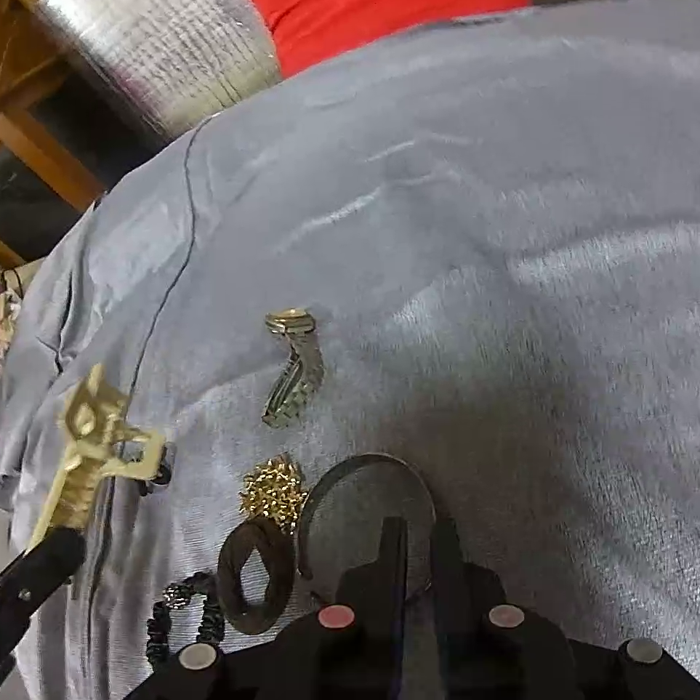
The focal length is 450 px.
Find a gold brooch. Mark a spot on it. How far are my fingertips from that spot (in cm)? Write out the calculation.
Where the fingertips would meet: at (413, 535), depth ≈ 12.9 cm
Gold brooch: at (275, 491), depth ≈ 18.2 cm
Forward = object depth - fingertip depth = 18.2 - 12.9 = 5.3 cm
Right of the fingertips ≈ -5.8 cm
Down from the fingertips ≈ -0.3 cm
Distance = √(forward² + right² + down²) = √(5.3² + (-5.8)² + (-0.3)²) = 7.9 cm
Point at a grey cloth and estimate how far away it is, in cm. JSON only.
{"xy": [646, 272], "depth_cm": 15.3}
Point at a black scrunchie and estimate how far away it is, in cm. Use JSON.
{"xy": [258, 534], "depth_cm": 17.3}
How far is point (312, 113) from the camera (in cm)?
43.7
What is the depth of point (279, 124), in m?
0.443
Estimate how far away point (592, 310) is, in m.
0.157
